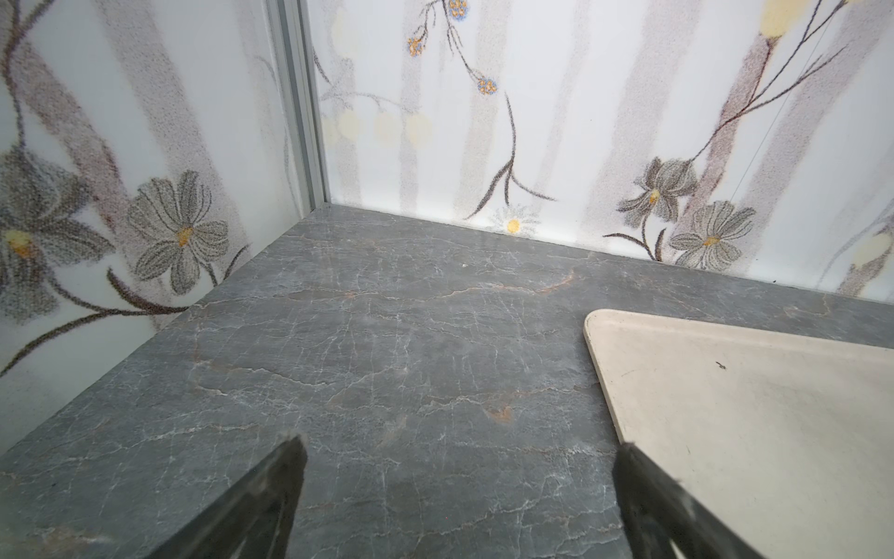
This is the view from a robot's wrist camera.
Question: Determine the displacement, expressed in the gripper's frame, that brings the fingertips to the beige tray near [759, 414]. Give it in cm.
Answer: It's 23.0 centimeters right, 10.6 centimeters down and 10.4 centimeters forward.

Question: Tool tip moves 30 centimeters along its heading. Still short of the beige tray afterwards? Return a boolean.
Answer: false

